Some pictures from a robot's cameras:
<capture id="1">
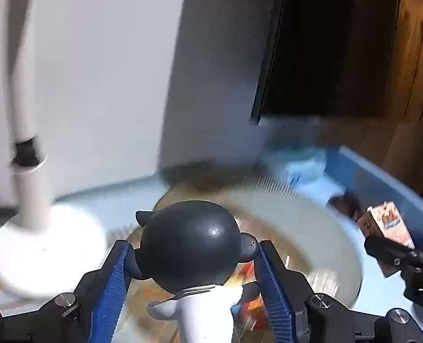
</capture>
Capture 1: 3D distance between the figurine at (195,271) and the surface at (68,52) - 12.4 in
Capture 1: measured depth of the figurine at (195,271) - 4.2 in
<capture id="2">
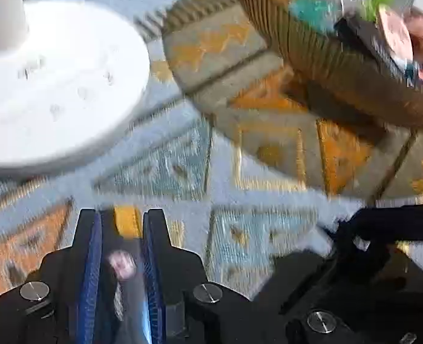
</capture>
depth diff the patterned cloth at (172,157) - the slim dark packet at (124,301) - 2.9 in
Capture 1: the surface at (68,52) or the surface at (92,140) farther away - the surface at (92,140)
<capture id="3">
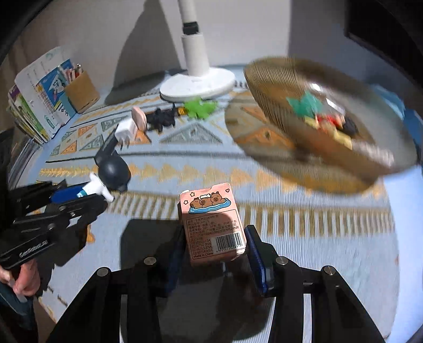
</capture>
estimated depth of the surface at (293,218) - 5.2 in
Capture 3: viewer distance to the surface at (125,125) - 8.5 in
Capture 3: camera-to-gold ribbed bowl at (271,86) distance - 9.1 in
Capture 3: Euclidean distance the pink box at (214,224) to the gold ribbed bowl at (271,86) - 9.3 in
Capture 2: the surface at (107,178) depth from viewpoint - 7.4 in
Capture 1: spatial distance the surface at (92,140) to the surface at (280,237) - 12.7 in
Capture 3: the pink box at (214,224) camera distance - 4.1 in
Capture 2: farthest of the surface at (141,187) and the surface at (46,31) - the surface at (46,31)
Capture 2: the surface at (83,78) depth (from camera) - 7.9 in
